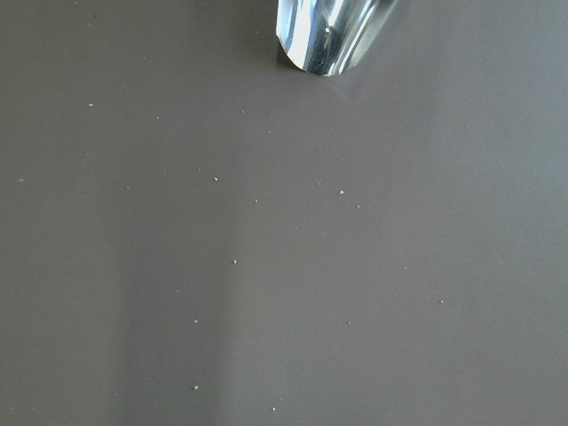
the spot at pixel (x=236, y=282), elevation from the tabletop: 0.0 cm
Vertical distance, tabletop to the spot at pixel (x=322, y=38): 1.6 cm
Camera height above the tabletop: 33.4 cm
